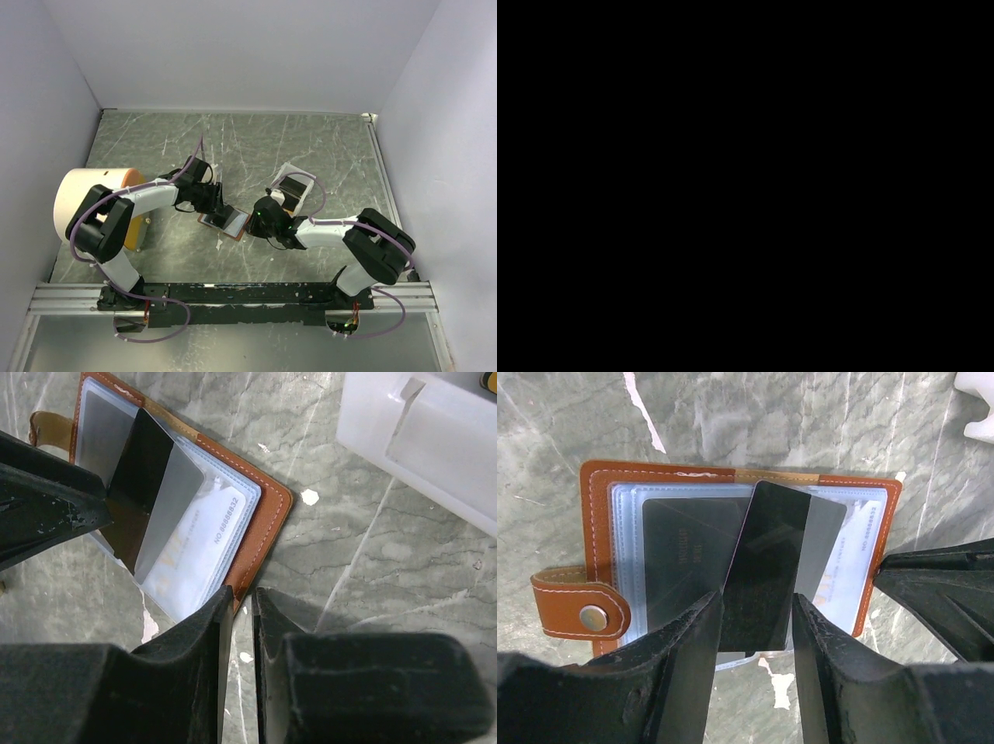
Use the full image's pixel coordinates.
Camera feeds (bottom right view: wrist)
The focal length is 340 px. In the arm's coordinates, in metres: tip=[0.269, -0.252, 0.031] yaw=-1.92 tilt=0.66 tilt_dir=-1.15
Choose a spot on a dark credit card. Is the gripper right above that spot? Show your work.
Dark credit card: pixel (775, 550)
Spot straight below the gripper: (756, 587)
Gap right in the picture ≈ 0.011 m
Gap up in the picture ≈ 0.017 m
Picture right, in the arm's axes = (cos(yaw), sin(yaw)) = (cos(-1.92), sin(-1.92)) = (-0.342, -0.940)
Picture up, in the arm's axes = (-sin(yaw), cos(yaw)) = (0.940, -0.342)
Move = gap right × picture right + gap up × picture up = 0.011 × (-0.342, -0.940) + 0.017 × (0.940, -0.342) = (0.012, -0.016) m
Goal = tip + move = (0.269, -0.252) + (0.012, -0.016) = (0.281, -0.268) m
Distance to move = √(0.012² + (-0.016)²) = 0.02000 m
Lined up (within 0.02 m)? 0.02000 ≥ 0.02, so no
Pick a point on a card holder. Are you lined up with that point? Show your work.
Card holder: pixel (595, 489)
Spot straight below the gripper: (756, 587)
Gap right in the picture ≈ -0.060 m
Gap up in the picture ≈ 0.054 m
Picture right, in the arm's axes = (cos(yaw), sin(yaw)) = (cos(-1.92), sin(-1.92)) = (-0.342, -0.940)
Picture up, in the arm's axes = (-sin(yaw), cos(yaw)) = (0.940, -0.342)
Move = gap right × picture right + gap up × picture up = -0.060 × (-0.342, -0.940) + 0.054 × (0.940, -0.342) = (0.071, 0.038) m
Goal = tip + move = (0.269, -0.252) + (0.071, 0.038) = (0.340, -0.214) m
Distance to move = √(0.071² + 0.038²) = 0.081 m
Lined up (within 0.02 m)? 0.081 ≥ 0.02, so no
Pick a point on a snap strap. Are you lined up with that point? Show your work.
Snap strap: pixel (582, 609)
Spot straight below the gripper: (756, 587)
Gap right in the picture ≈ -0.072 m
Gap up in the picture ≈ 0.017 m (measured parallel to the ground, though from here the point appears below the landing spot)
Picture right, in the arm's axes = (cos(yaw), sin(yaw)) = (cos(-1.92), sin(-1.92)) = (-0.342, -0.940)
Picture up, in the arm's axes = (-sin(yaw), cos(yaw)) = (0.940, -0.342)
Move = gap right × picture right + gap up × picture up = -0.072 × (-0.342, -0.940) + 0.017 × (0.940, -0.342) = (0.041, 0.062) m
Goal = tip + move = (0.269, -0.252) + (0.041, 0.062) = (0.310, -0.190) m
Distance to move = √(0.041² + 0.062²) = 0.074 m
Lined up (within 0.02 m)? 0.074 ≥ 0.02, so no
